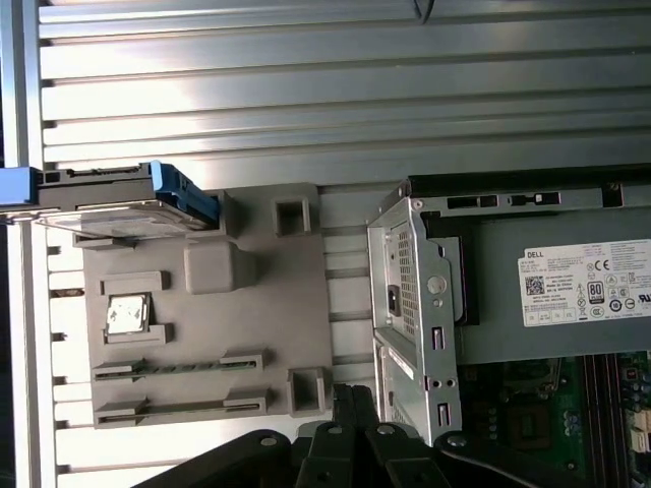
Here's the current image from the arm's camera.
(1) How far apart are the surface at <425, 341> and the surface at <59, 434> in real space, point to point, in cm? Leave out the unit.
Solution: 35.4
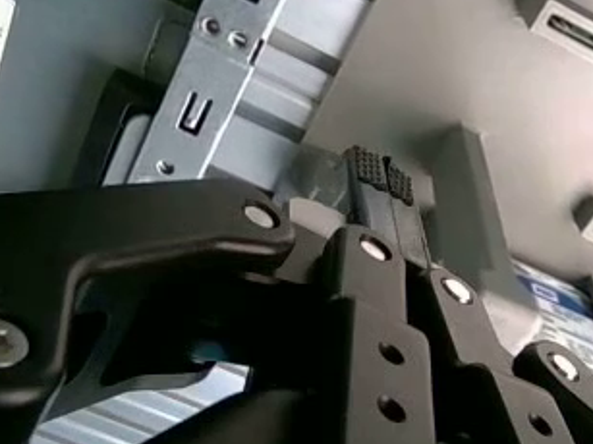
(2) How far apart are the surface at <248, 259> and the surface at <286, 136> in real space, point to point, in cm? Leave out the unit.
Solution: 27.8
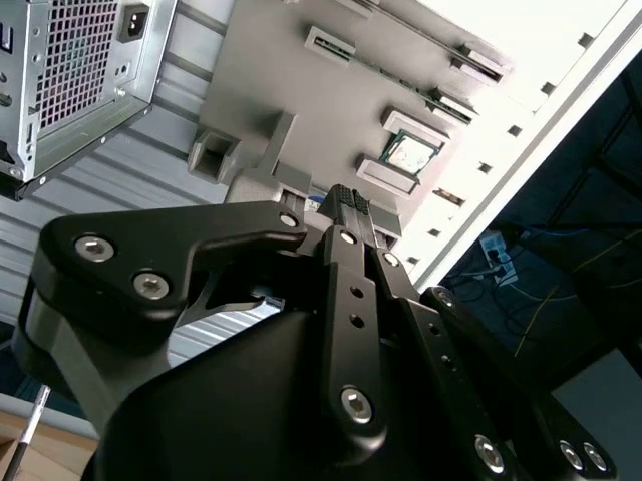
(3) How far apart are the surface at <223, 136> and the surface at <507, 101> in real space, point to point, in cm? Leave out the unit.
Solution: 24.4
